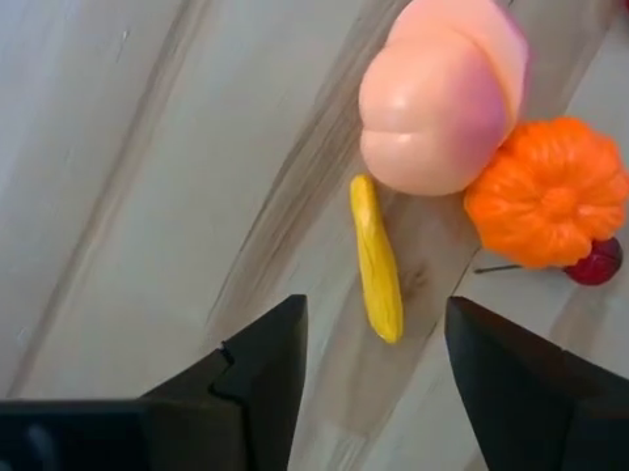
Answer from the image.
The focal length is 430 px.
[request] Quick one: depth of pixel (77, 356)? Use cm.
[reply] Pixel (77, 356) sits about 17.4 centimeters away.
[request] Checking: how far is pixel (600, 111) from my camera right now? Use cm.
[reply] About 15.8 centimeters.
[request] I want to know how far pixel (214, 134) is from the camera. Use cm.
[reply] Looks like 15.9 centimeters.
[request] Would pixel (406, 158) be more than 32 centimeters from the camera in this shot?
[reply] No
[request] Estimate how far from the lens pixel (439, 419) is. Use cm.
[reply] About 18.1 centimeters.
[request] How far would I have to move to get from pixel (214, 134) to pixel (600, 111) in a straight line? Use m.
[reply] 0.148 meters or so.
